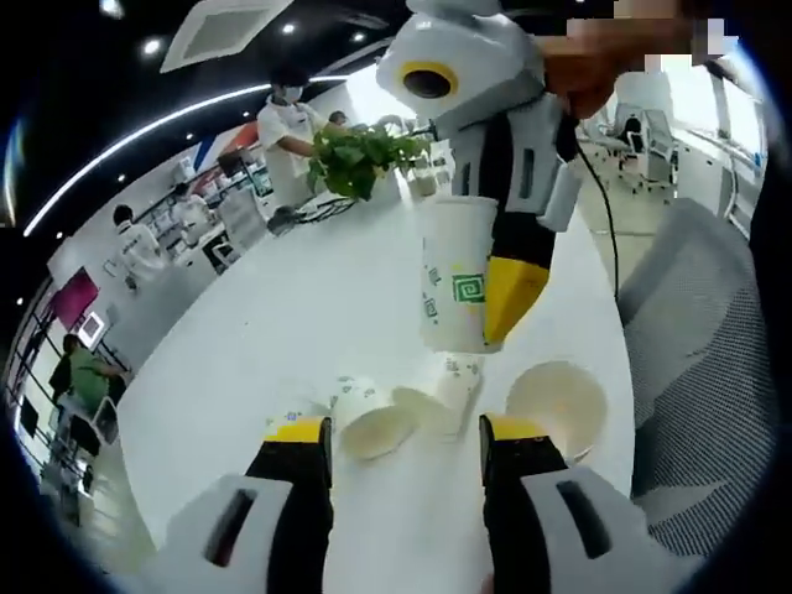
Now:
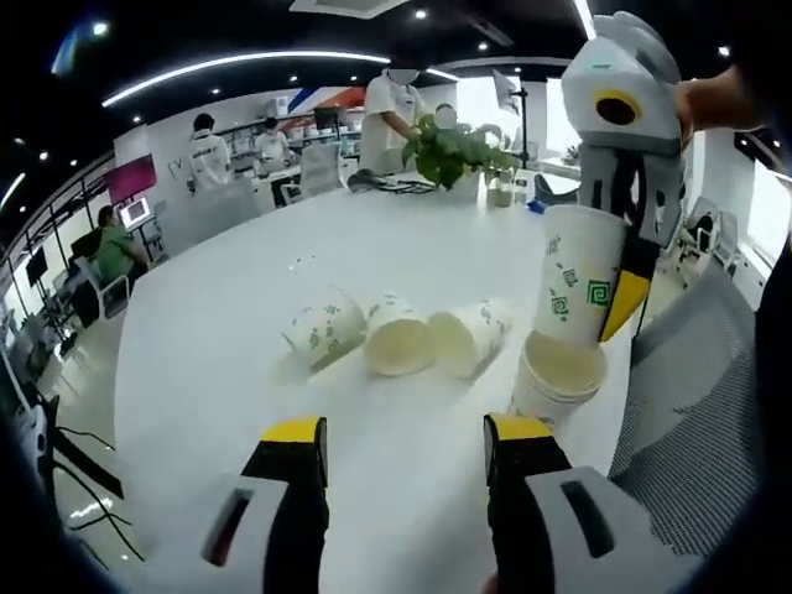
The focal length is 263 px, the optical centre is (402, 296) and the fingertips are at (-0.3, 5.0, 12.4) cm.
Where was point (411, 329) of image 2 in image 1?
[378, 414]
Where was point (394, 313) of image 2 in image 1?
[355, 401]
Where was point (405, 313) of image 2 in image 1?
[367, 398]
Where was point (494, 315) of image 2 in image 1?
[461, 362]
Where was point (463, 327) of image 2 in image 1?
[430, 395]
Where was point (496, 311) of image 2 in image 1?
[463, 356]
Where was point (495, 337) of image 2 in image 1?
[470, 382]
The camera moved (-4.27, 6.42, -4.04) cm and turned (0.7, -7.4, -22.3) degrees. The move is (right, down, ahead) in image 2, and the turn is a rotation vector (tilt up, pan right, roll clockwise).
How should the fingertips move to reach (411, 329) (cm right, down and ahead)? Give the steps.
Match in image 1: (378, 414)
Lens distortion: too large to triangulate
Depth by eye ≈ 25.9 cm
Right of the camera = (x − centre x) × depth ÷ focal length = (411 − 402) × 25.9 ÷ 263 = 0.9 cm
Down from the camera = (y − centre y) × depth ÷ focal length = (329 − 296) × 25.9 ÷ 263 = 3.2 cm
Offset = (right, down, depth) − fingertips = (0.9, 3.2, 25.9) − (-0.3, 5.0, 12.4) = (1.2, -1.8, 13.5) cm
Would closing now pinch that exact spot? no
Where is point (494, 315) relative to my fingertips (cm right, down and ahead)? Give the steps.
Match in image 1: (461, 362)
Lens distortion: small
Without the rotation = (461, 362) rotated by (-0.7, 7.4, 22.3) degrees = (466, 392)
Disparity in y = 392 − 315 = 77 px
Pixels from centre = 392 − 296 = 96 px
Depth = (focal length × move down − pixels from centre × move ahead) ÷ disparity = (263 × 6.42 − 96 × (-4.04)) ÷ 77 = (1688.46 − (-387.84)) ÷ 77 = 2076.3 ÷ 77 = 27.0 cm
Right of the camera ≈ 9.9 cm
Down from the camera ≈ 2.1 cm
Offset = (right, down, depth) − fingertips = (9.9, 2.1, 27.0) − (-0.3, 5.0, 12.4) = (10.2, -2.9, 14.6) cm
Would closing now pinch that exact spot? no
